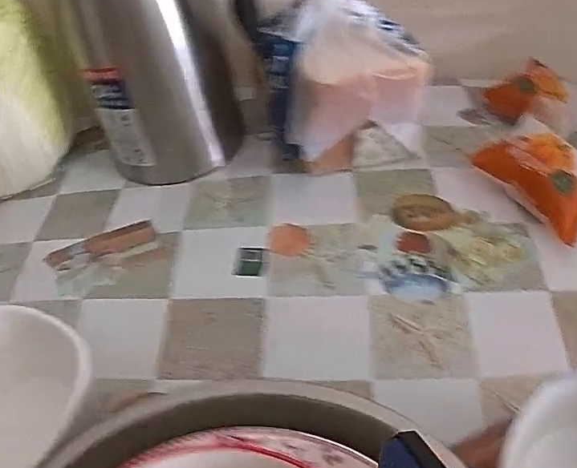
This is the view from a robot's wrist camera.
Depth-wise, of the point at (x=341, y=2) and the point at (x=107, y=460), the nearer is the point at (x=107, y=460).
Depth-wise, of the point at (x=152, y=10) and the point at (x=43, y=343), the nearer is the point at (x=43, y=343).
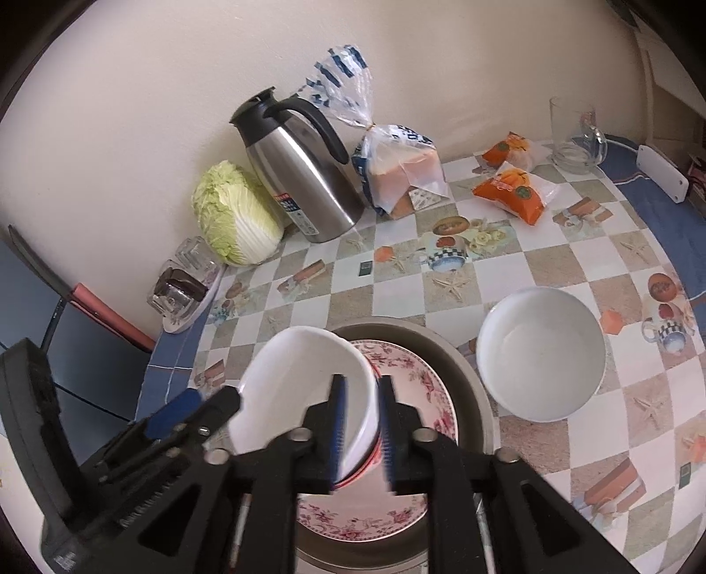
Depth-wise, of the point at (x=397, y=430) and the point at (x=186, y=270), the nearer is the point at (x=397, y=430).
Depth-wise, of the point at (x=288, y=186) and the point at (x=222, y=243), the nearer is the point at (x=288, y=186).
